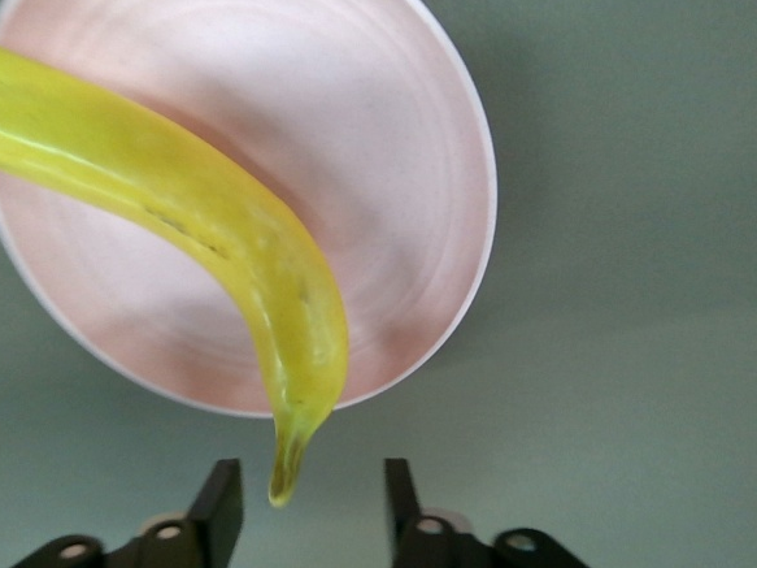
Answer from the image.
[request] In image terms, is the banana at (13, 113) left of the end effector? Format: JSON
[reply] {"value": true}
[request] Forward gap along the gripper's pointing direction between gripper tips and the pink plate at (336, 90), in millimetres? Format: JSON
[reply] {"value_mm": 36}
